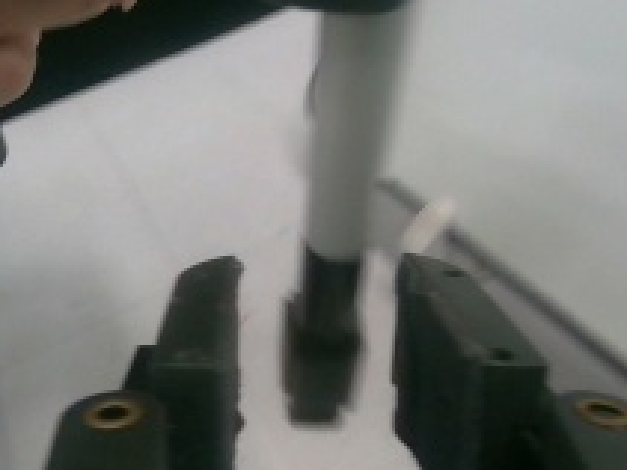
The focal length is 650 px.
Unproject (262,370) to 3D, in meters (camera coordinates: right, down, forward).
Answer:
(-0.019, 0.050, 0.234)

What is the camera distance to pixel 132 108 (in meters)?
0.429

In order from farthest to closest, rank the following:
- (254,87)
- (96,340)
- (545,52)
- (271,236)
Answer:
(254,87) > (545,52) > (271,236) > (96,340)

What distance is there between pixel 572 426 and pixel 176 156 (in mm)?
326

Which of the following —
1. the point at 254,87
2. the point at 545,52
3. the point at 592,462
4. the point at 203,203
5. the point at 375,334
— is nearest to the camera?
the point at 592,462

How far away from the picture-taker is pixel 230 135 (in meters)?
0.375

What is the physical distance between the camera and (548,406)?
0.073 meters

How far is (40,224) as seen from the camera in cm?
34.4

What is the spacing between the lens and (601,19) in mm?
385

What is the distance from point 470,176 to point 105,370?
179 millimetres

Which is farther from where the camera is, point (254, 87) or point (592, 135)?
point (254, 87)

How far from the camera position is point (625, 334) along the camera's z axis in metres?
0.217

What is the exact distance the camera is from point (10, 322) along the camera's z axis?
0.284 meters

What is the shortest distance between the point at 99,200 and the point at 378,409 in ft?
0.692

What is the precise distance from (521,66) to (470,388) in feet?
1.064

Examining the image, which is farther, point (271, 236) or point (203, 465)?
point (271, 236)

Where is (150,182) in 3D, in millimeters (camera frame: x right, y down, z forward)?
(-91, -29, 354)

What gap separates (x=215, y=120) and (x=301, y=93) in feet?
0.179

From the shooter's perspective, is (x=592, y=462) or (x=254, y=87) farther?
(x=254, y=87)

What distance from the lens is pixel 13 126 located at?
1.467ft

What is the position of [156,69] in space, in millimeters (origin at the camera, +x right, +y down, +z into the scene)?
(-115, -120, 470)

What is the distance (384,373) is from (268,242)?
0.094 m

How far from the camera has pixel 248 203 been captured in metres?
0.319
